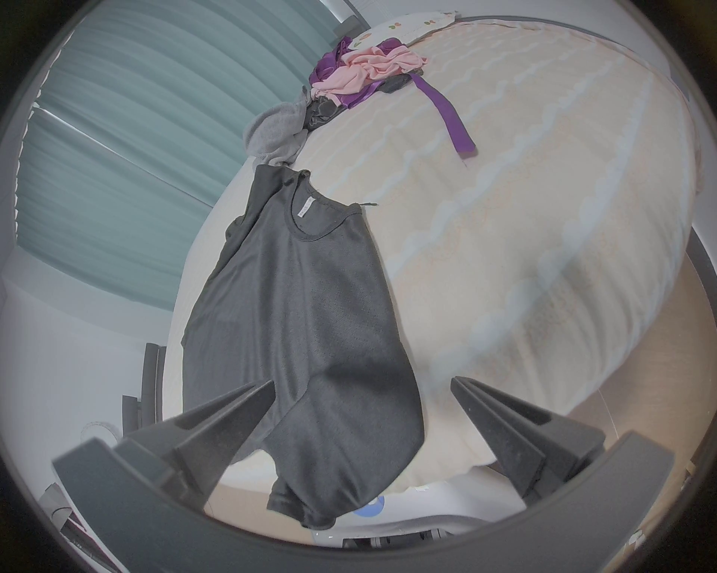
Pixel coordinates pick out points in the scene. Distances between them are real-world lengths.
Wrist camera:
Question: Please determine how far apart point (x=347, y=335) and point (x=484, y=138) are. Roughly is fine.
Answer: 21 cm

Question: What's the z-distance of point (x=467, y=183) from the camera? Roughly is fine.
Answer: 13 cm

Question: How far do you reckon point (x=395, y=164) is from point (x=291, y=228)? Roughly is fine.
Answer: 16 cm

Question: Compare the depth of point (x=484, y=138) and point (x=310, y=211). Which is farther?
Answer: Point (x=310, y=211)

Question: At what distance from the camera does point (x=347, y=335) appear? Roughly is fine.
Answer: 14 cm

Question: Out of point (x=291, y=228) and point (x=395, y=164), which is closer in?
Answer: Point (x=395, y=164)

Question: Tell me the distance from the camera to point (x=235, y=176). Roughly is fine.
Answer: 94 cm

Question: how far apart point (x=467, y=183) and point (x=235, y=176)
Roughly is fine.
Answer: 130 cm

